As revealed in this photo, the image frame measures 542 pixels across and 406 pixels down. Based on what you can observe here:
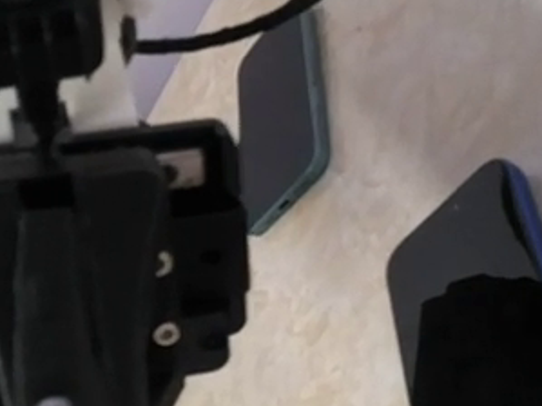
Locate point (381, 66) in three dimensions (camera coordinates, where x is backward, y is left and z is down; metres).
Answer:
(-0.451, -0.054, -0.067)

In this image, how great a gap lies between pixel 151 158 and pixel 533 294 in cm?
13.4

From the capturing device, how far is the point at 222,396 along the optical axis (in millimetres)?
457

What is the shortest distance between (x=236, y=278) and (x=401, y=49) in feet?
0.735

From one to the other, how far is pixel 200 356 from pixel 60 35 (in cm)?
9.9

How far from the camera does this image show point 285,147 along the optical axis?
1.591 feet

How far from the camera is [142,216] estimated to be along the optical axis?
209mm

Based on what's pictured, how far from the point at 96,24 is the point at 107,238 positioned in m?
0.047

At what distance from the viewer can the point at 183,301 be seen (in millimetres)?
247

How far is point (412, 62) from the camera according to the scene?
0.427 meters

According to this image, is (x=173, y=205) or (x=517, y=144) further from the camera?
(x=517, y=144)

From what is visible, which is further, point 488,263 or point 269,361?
point 269,361

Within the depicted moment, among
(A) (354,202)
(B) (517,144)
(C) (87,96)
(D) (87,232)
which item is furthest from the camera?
(A) (354,202)

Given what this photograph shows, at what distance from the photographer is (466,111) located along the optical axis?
37.5 centimetres

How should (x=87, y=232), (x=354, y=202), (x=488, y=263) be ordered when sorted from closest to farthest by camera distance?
(x=87, y=232) → (x=488, y=263) → (x=354, y=202)

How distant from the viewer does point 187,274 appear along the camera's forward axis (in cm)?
24.4

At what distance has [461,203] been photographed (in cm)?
33.6

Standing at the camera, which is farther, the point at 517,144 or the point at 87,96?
the point at 517,144

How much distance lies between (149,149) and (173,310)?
1.67 inches

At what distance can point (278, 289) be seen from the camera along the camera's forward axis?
0.452 meters

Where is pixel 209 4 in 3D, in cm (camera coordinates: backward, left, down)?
(-76.6, 5.1, -16.6)

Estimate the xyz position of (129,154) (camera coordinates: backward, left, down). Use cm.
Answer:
(-22.4, 3.4, -1.2)

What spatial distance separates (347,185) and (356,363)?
0.317ft
